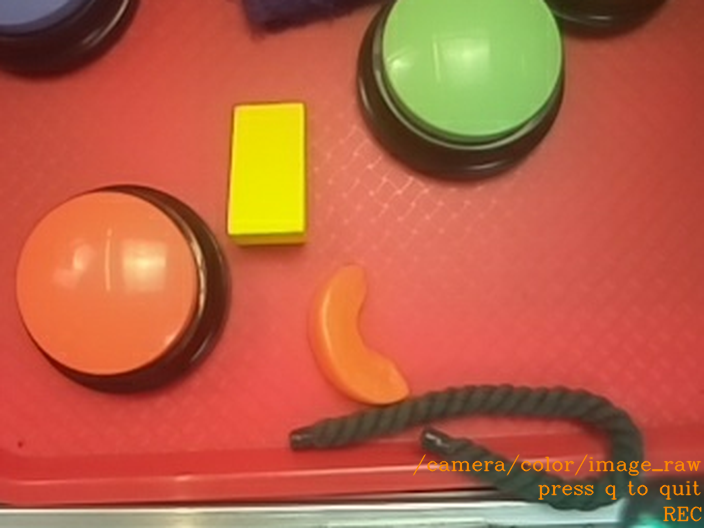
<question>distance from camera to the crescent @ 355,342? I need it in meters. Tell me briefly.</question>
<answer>I'd say 0.289 metres.</answer>
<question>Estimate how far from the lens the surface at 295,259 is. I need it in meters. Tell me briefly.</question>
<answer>0.300 metres from the camera.</answer>
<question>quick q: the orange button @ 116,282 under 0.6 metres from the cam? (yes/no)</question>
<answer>yes</answer>
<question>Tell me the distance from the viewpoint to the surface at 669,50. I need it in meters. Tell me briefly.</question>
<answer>It's roughly 0.320 metres from the lens.</answer>
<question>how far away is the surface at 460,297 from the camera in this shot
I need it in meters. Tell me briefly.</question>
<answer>Roughly 0.300 metres.</answer>
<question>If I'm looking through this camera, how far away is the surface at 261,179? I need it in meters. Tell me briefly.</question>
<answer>The surface at 261,179 sits about 0.287 metres away.</answer>
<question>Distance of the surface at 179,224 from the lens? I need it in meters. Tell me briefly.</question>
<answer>Approximately 0.278 metres.</answer>
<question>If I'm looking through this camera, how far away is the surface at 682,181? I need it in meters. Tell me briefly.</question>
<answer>Approximately 0.310 metres.</answer>
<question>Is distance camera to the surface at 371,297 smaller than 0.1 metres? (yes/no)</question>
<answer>no</answer>
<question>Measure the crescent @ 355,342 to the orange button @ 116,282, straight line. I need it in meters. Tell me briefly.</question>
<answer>Around 0.100 metres.</answer>
